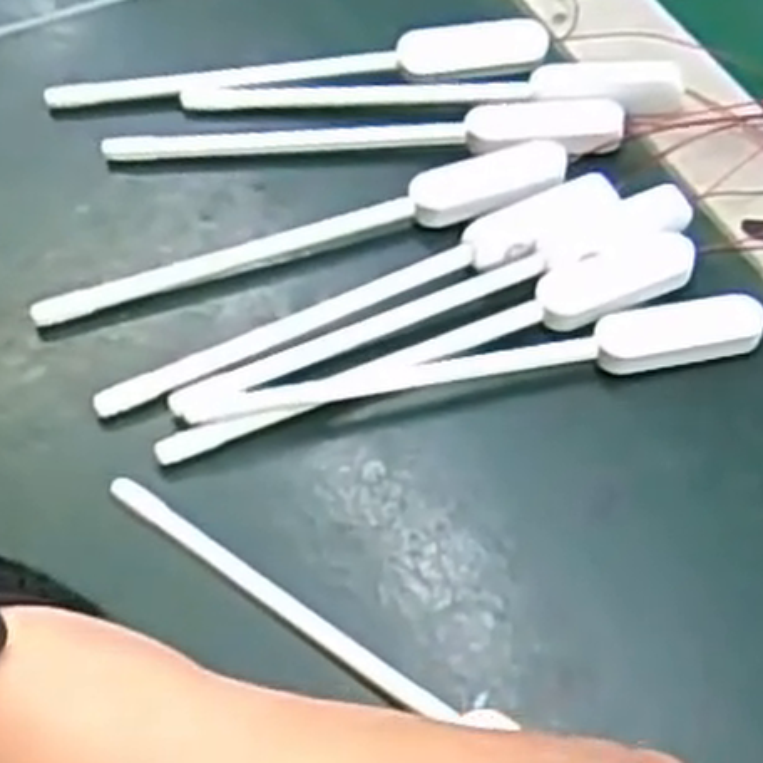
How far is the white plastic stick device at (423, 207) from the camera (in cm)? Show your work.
Edge pixels: (38, 329), (566, 153)
Actual size ~ 14.7 cm
Size in pixels = sqrt((566 - 38)**2 + (329 - 153)**2) = 557 px
Focal length ~ 1330 px
Depth = focal length * actual size / size in pixels = 1330 * 14.7 / 557 = 35.1 cm
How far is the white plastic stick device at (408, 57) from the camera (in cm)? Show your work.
Edge pixels: (49, 88), (548, 44)
Actual size ~ 14.9 cm
Size in pixels = sqrt((548 - 49)**2 + (88 - 44)**2) = 501 px
Depth = focal length * actual size / size in pixels = 1330 * 14.9 / 501 = 39.6 cm
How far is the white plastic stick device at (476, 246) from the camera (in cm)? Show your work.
Edge pixels: (92, 402), (616, 189)
Actual size ~ 14.5 cm
Size in pixels = sqrt((616 - 92)**2 + (402 - 189)**2) = 566 px
Depth = focal length * actual size / size in pixels = 1330 * 14.5 / 566 = 34.1 cm
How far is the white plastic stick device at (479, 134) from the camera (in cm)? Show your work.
Edge pixels: (103, 141), (625, 134)
Actual size ~ 14.7 cm
Size in pixels = sqrt((625 - 103)**2 + (141 - 134)**2) = 522 px
Depth = focal length * actual size / size in pixels = 1330 * 14.7 / 522 = 37.5 cm
